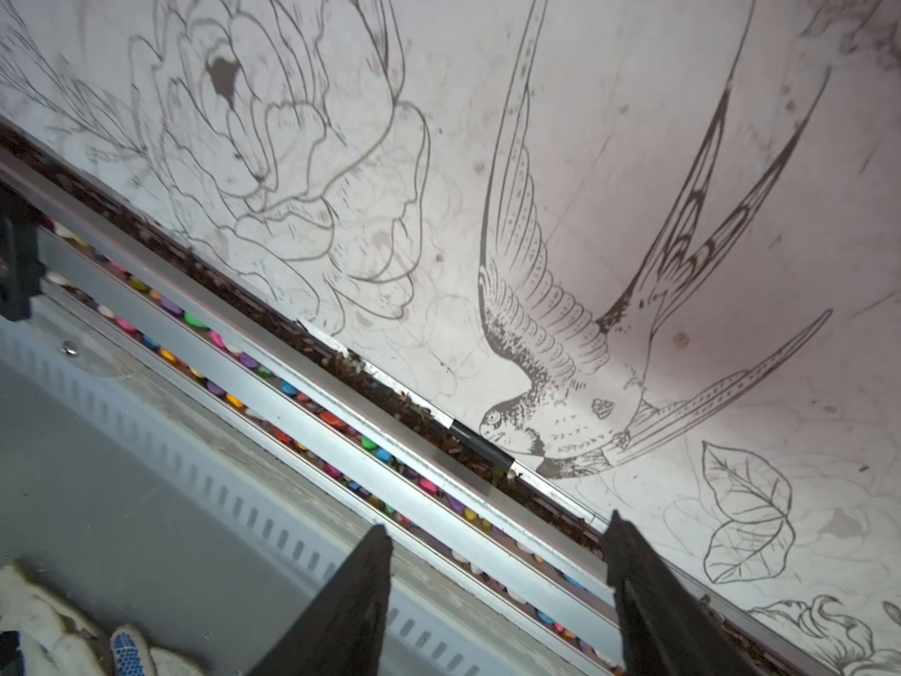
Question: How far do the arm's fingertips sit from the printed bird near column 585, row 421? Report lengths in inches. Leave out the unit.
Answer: 2.7

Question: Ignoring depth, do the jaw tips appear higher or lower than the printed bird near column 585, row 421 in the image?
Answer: lower

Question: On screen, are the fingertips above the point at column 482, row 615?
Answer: yes

